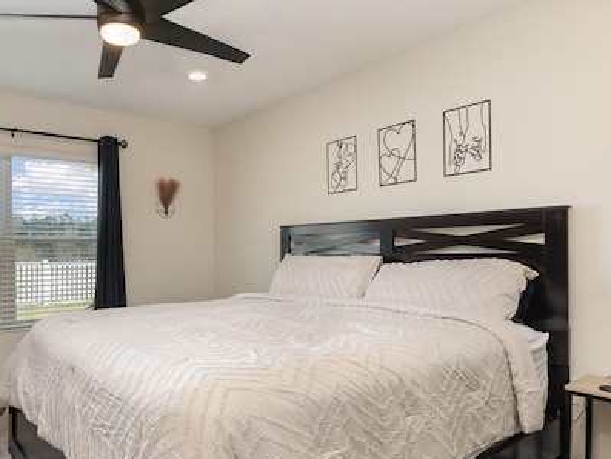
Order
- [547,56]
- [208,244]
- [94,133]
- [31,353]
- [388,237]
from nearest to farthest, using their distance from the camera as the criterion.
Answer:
[31,353]
[547,56]
[388,237]
[94,133]
[208,244]

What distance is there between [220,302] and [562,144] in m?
2.02

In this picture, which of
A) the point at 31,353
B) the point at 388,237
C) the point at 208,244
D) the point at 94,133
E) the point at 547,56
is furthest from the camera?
the point at 208,244

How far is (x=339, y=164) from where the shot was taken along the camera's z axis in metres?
3.52

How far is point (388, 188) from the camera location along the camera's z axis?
10.5ft

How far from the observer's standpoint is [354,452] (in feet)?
4.30

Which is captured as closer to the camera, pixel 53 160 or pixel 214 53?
pixel 214 53

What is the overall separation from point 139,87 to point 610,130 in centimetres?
292

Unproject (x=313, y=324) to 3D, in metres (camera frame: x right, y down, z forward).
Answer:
(0.02, 0.43, 2.11)

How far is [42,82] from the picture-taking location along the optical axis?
3.22 metres

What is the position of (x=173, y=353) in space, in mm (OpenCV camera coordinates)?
(-423, 396, 1411)

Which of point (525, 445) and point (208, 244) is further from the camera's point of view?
point (208, 244)

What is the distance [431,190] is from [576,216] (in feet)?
2.54

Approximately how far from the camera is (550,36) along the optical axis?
2.57 meters

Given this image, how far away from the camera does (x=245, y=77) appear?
3.42 metres

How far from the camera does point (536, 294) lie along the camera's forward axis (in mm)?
2494

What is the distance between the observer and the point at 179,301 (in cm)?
434

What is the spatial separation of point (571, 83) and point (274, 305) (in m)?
1.86

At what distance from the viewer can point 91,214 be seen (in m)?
3.86

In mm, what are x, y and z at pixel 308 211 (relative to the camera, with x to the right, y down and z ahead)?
(4, -134, 3737)

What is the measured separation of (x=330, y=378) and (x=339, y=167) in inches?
92.4

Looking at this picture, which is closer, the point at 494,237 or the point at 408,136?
the point at 494,237

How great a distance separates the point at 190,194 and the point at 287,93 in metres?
1.44
